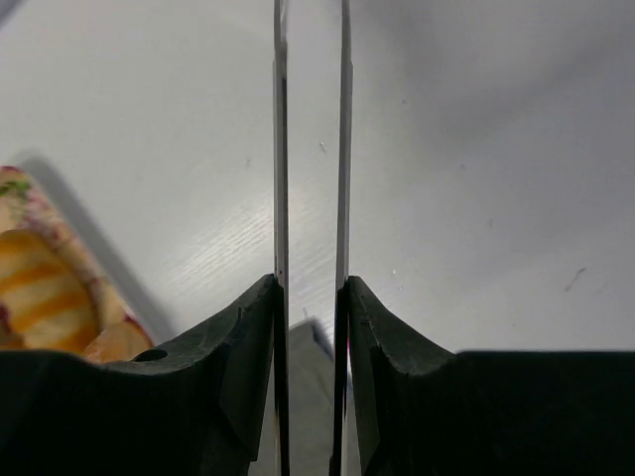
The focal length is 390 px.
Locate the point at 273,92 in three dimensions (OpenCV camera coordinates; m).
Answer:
(-0.034, -0.094, 0.255)

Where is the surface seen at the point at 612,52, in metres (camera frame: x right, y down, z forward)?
(0.161, -0.103, 0.216)

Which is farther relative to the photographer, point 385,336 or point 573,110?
point 573,110

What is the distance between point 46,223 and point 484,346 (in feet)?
1.142

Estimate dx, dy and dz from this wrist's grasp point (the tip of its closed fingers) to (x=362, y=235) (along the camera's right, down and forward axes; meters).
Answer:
(0.031, -0.019, 0.117)

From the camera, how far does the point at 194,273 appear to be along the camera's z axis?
0.978ft

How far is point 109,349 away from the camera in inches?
10.98

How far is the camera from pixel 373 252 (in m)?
0.268

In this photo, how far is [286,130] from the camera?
0.846ft

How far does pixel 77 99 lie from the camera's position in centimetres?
28.4

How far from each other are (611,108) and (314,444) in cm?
30.9

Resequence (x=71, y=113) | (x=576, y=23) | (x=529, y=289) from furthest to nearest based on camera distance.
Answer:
1. (x=71, y=113)
2. (x=529, y=289)
3. (x=576, y=23)

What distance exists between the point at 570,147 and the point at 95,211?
0.336 meters

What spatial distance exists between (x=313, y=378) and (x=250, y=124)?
0.627 feet

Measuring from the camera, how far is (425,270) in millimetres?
264

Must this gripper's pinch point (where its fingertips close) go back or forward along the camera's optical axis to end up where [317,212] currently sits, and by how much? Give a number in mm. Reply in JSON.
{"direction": "forward", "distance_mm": 120}

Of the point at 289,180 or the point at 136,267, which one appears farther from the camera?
the point at 136,267

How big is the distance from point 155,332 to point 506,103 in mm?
303

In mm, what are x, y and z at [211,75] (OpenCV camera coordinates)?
(-77, -108, 261)

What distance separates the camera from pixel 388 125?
0.247 m

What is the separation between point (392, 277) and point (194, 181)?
0.156 metres

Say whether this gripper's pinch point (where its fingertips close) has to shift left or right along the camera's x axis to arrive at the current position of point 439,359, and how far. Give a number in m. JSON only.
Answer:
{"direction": "right", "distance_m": 0.026}

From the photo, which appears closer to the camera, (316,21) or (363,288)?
(363,288)

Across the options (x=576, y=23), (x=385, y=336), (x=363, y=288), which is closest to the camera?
(x=385, y=336)

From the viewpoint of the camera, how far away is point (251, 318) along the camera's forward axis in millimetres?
102

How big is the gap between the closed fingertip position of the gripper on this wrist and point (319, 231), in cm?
12.4

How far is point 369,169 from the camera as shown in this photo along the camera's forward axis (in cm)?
25.5
